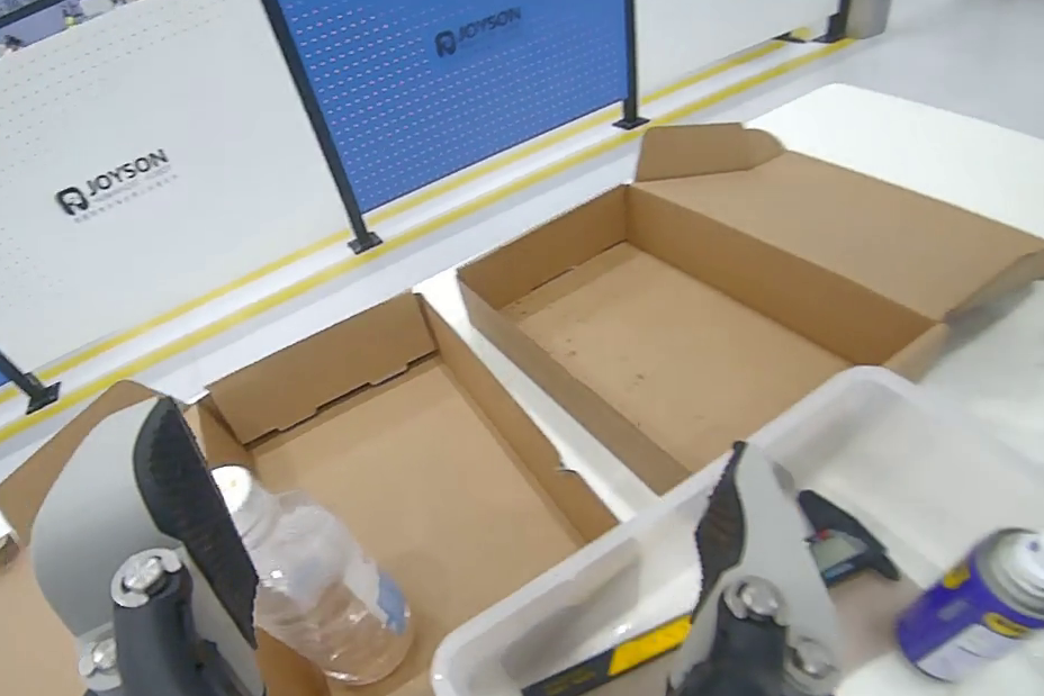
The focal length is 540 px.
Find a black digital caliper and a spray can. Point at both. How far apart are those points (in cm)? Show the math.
Black digital caliper: at (839, 556), depth ≈ 31.5 cm
Spray can: at (990, 599), depth ≈ 21.8 cm
Difference across the image ≈ 0.4 cm
Depth difference = 31.5 - 21.8 = 9.7 cm
Distance = √(difference across the image² + depth difference²) = √(0.4² + 9.7²) = 9.7 cm
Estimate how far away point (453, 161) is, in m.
2.393
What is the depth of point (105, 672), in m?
0.083
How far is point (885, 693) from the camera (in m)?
0.278
